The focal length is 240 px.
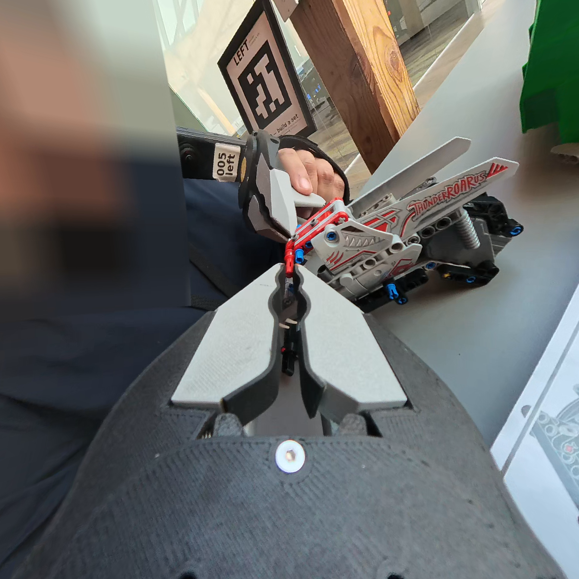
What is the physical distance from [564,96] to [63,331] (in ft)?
1.455

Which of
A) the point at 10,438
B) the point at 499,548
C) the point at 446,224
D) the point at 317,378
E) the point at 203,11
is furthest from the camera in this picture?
the point at 203,11

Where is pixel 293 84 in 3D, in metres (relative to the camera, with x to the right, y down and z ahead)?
(0.010, -0.542, 0.642)

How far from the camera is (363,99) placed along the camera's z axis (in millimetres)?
805

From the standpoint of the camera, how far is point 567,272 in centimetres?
13.2

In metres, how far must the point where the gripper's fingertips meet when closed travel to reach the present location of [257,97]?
0.804

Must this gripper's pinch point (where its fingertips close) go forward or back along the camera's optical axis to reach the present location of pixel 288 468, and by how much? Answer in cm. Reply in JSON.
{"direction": "back", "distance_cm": 10.1}

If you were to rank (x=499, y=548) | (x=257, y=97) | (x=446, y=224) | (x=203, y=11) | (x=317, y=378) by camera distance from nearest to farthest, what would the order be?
1. (x=499, y=548)
2. (x=317, y=378)
3. (x=446, y=224)
4. (x=257, y=97)
5. (x=203, y=11)

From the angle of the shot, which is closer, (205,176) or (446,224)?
(446,224)

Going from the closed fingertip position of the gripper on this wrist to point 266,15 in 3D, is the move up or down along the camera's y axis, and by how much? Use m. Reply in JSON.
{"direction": "up", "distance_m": 0.650}

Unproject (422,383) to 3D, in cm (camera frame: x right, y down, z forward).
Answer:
(3.8, 2.7, 6.9)

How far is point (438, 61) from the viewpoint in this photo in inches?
110.75

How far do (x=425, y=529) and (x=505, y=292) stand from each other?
0.153 m

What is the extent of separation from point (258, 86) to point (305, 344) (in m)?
0.872

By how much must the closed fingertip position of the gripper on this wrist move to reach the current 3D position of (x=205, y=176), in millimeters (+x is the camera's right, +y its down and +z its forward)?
(-92, -110, 113)

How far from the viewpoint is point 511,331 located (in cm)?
13.2

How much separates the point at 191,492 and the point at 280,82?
0.858 meters

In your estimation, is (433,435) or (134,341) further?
(134,341)

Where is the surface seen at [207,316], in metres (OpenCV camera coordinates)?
(-0.031, 0.010, 0.093)

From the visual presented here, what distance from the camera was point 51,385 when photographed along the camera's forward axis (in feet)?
0.786

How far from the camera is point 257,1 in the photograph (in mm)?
582

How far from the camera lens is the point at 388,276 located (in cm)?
15.7

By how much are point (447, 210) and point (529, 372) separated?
8.9cm

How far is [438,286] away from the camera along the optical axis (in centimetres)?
17.5

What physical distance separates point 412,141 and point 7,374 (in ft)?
1.732

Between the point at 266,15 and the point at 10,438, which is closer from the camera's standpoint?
the point at 10,438

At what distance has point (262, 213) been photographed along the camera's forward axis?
21.4 centimetres
